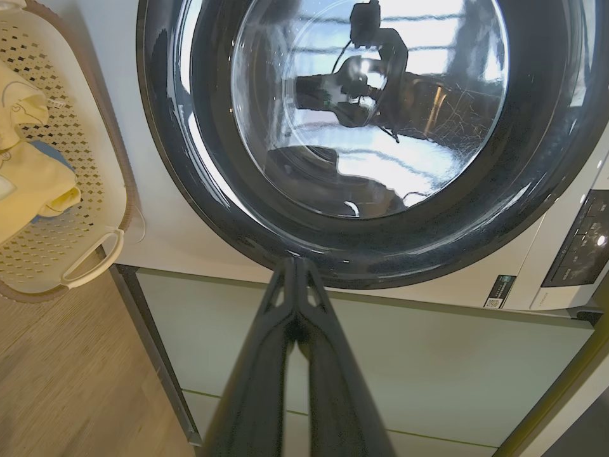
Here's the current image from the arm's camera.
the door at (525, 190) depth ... 13.5in
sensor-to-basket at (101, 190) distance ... 17.7in
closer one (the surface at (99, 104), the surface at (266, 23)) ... the surface at (266, 23)
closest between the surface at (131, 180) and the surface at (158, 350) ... the surface at (131, 180)
